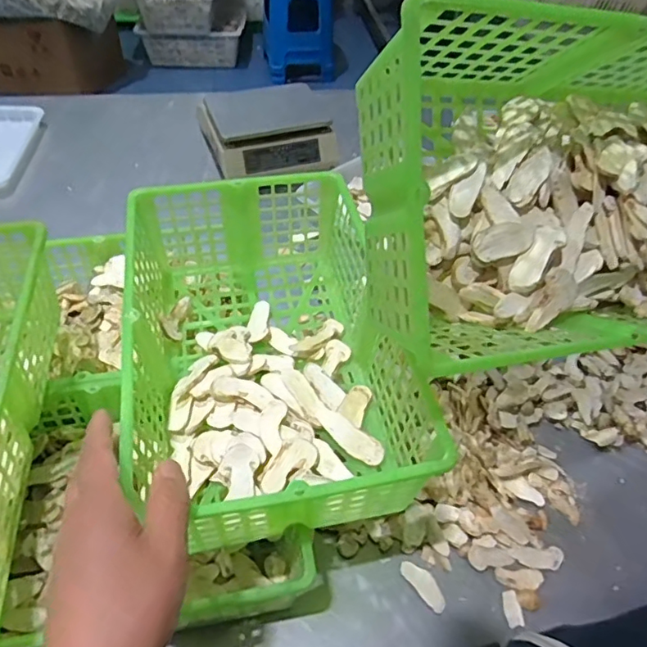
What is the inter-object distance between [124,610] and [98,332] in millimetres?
367

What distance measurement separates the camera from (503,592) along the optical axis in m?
0.49

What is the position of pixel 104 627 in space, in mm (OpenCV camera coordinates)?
(-99, 137, 246)

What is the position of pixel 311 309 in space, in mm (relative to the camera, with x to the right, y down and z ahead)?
(-12, -15, 572)

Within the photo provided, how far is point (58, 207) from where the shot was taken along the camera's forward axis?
2.821 ft

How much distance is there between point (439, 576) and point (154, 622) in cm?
31.9

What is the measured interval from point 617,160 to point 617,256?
0.257 feet

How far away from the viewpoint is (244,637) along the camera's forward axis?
46.4 centimetres

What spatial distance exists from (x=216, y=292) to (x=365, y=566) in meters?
0.32

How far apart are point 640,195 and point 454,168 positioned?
151mm

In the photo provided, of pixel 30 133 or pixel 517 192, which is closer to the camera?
pixel 517 192

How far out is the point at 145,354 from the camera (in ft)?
1.47

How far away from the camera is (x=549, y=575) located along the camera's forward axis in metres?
0.51

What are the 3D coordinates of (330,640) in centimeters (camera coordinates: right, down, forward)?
(0.6, 27.1, 46.6)

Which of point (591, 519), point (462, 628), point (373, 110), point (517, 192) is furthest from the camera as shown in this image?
point (591, 519)

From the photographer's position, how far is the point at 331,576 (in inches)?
19.67

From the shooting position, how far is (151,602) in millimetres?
261

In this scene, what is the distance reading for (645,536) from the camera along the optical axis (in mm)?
539

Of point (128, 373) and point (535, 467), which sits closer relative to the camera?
point (128, 373)

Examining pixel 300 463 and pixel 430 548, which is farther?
pixel 430 548

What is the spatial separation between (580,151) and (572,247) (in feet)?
0.27

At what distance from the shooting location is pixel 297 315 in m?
0.57

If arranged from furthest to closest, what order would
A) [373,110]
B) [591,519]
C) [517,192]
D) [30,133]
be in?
[30,133], [591,519], [517,192], [373,110]
